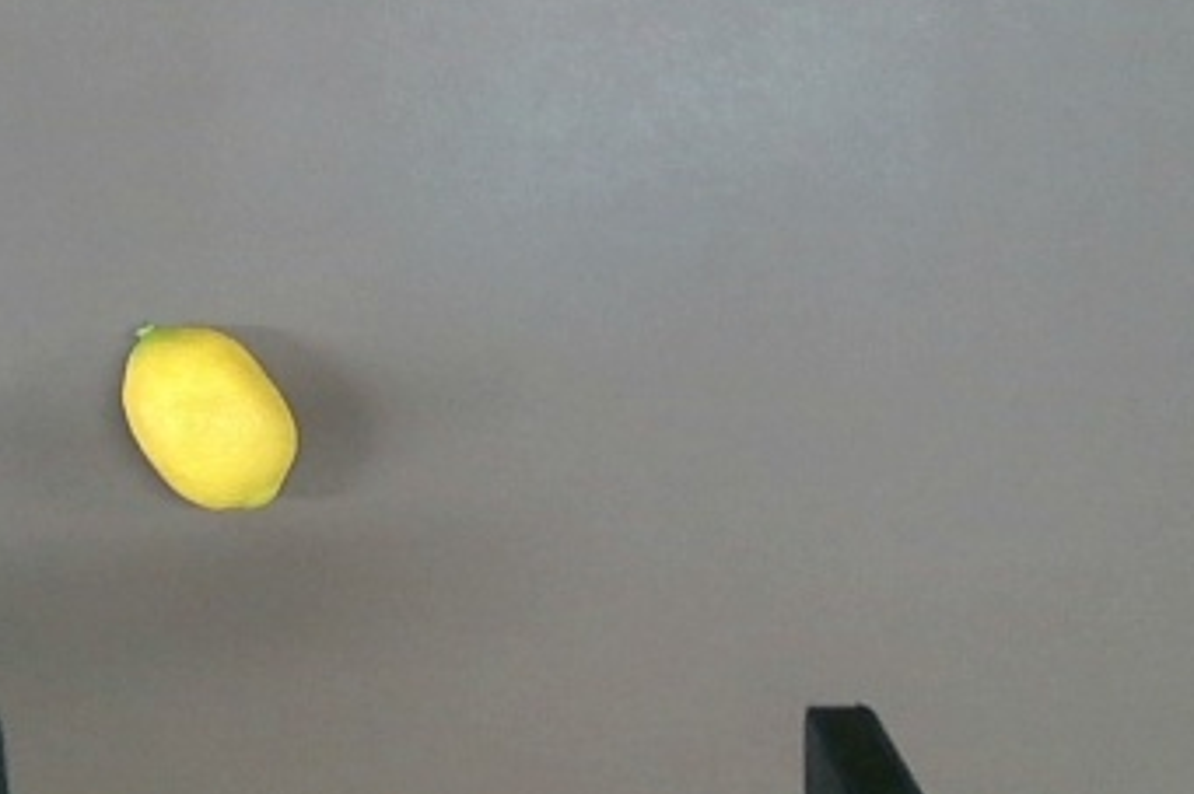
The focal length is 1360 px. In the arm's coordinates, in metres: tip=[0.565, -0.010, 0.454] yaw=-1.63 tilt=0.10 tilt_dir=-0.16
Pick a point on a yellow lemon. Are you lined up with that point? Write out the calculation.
Yellow lemon: pixel (211, 414)
Where the gripper would land: (457, 345)
Gap right in the picture ≈ -0.103 m
Gap up in the picture ≈ -0.022 m
Picture right, in the arm's axes = (cos(yaw), sin(yaw)) = (cos(-1.63), sin(-1.63)) = (-0.059, -0.998)
Picture up, in the arm's axes = (-sin(yaw), cos(yaw)) = (0.998, -0.059)
Move = gap right · picture right + gap up · picture up = -0.103 · (-0.059, -0.998) + (-0.022) · (0.998, -0.059) = (-0.016, 0.104) m
New position = tip + move = (0.565, -0.010) + (-0.016, 0.104) = (0.549, 0.094) m
Distance to move = √((-0.016)² + 0.104²) = 0.105 m
Lined up (within 0.02 m)? 0.105 ≥ 0.02, so no
